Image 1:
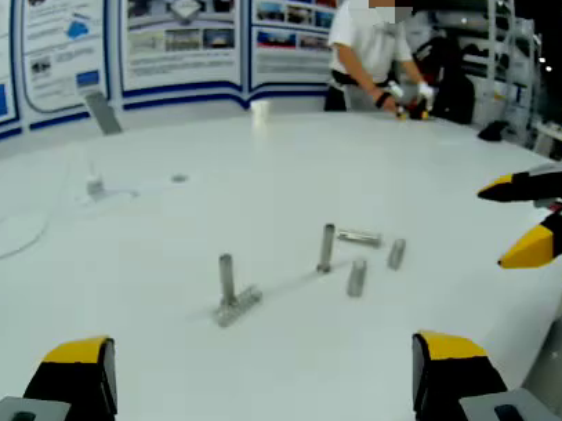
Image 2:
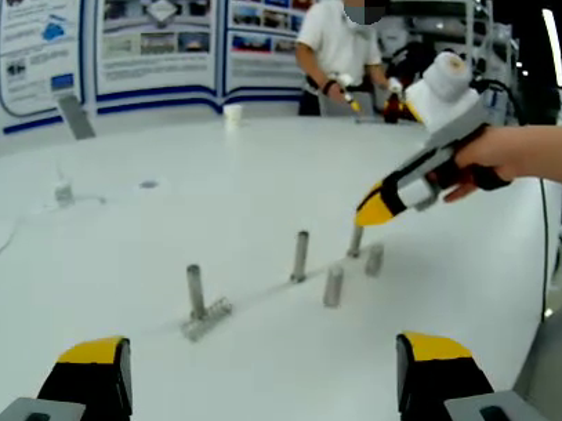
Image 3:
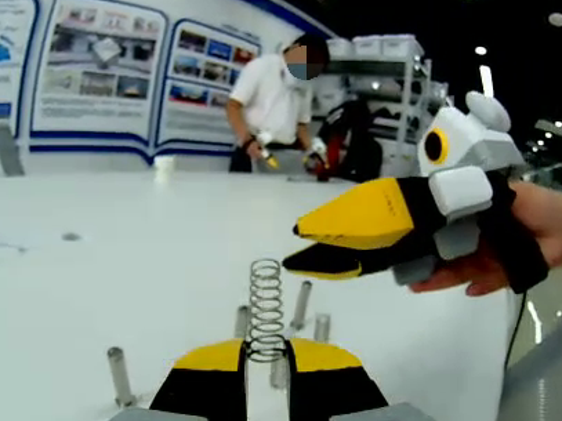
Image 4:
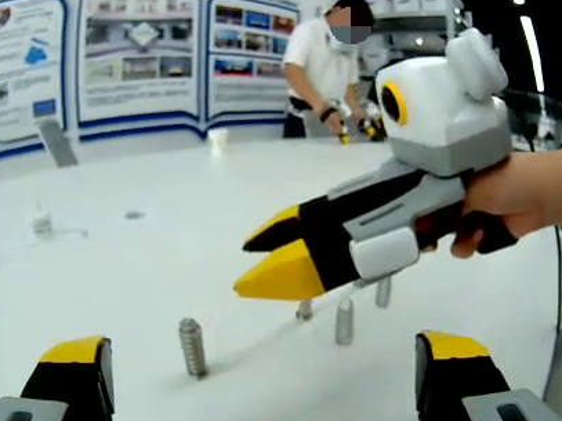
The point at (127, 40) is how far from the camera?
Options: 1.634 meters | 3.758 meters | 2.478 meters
1.634 meters
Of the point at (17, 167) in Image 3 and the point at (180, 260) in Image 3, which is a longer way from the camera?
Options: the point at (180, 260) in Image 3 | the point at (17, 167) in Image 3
the point at (17, 167) in Image 3
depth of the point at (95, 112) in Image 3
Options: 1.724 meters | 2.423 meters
1.724 meters
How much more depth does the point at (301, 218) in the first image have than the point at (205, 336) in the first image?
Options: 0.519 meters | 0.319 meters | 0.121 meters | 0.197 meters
0.197 meters
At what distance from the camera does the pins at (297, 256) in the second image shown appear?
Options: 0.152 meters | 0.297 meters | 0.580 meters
0.297 meters
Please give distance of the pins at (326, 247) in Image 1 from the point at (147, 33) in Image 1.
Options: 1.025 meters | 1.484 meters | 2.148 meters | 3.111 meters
2.148 meters
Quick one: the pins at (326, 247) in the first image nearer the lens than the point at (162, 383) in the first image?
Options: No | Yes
No
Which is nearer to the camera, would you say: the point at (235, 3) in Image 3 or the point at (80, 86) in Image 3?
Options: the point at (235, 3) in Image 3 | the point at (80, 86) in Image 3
the point at (80, 86) in Image 3
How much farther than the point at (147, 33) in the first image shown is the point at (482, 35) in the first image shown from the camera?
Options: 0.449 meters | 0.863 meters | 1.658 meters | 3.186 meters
0.863 meters
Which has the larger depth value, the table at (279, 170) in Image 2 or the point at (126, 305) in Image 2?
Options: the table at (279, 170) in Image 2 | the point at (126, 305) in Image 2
the table at (279, 170) in Image 2
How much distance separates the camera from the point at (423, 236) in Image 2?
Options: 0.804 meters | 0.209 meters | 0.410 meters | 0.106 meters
0.410 meters
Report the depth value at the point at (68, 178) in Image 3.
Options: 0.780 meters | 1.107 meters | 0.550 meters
0.780 meters
